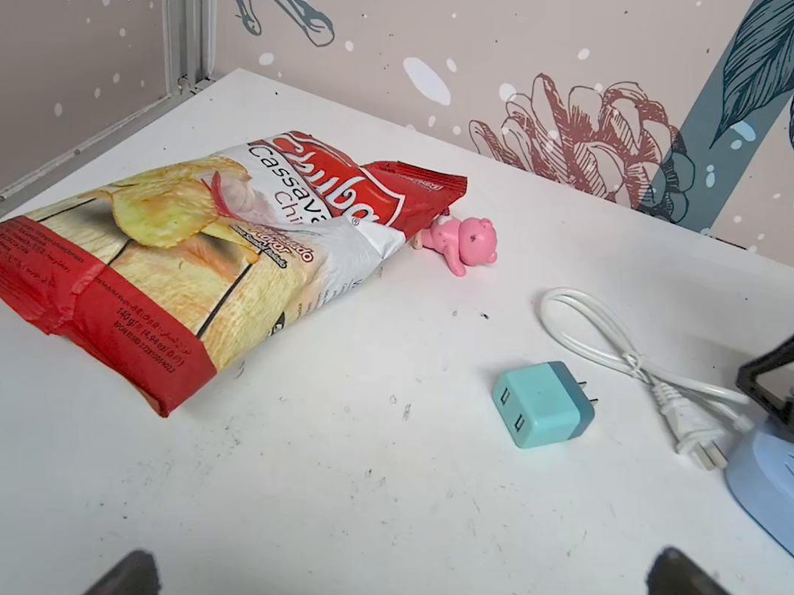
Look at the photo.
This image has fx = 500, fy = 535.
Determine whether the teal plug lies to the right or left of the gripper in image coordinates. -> Right.
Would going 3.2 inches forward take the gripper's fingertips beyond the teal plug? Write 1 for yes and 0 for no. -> 0
